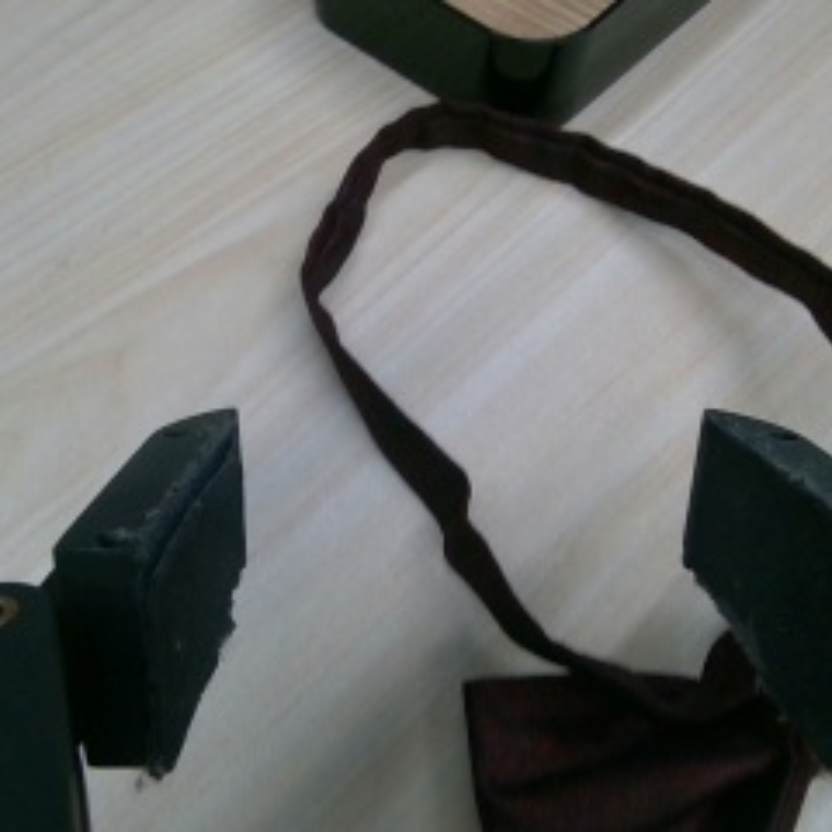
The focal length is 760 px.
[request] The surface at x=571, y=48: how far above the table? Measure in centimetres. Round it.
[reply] It's 3cm up.
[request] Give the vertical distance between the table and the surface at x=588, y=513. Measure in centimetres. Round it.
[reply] It's 0cm up.
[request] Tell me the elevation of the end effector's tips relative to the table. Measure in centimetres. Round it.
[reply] The tips are 5cm up.
